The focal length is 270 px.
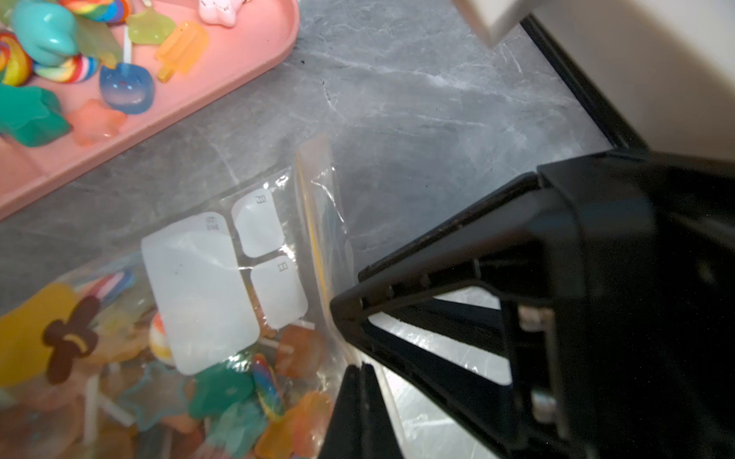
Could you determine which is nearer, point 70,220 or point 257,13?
point 70,220

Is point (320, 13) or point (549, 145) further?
point (549, 145)

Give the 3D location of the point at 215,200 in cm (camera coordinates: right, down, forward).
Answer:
(-7.5, -1.3, 12.8)

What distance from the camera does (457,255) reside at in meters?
0.072

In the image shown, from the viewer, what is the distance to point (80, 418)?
7.6cm

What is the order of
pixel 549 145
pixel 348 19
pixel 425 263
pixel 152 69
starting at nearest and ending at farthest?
pixel 425 263 < pixel 152 69 < pixel 348 19 < pixel 549 145

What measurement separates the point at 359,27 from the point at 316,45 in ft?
0.114

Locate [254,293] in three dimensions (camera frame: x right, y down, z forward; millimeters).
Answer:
(-45, 24, 103)

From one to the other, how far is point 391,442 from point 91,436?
8.9 centimetres

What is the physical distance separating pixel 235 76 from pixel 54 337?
12.1cm

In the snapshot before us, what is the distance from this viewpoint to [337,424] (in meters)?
0.067

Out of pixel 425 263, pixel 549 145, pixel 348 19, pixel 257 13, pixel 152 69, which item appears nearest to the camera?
pixel 425 263

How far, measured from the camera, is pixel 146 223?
11.8 centimetres

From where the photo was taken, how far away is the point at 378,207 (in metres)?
0.154

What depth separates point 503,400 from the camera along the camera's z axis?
3.13 inches

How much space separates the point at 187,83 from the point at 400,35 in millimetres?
138

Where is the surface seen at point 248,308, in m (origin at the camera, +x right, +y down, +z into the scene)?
(-0.046, 0.028, 0.100)

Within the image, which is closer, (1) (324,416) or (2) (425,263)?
(2) (425,263)

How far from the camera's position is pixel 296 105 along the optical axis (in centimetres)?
15.1

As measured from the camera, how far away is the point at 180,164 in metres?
0.127

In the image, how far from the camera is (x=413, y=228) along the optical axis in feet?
0.518

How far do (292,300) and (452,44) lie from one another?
202 mm

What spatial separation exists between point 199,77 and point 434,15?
0.168 m
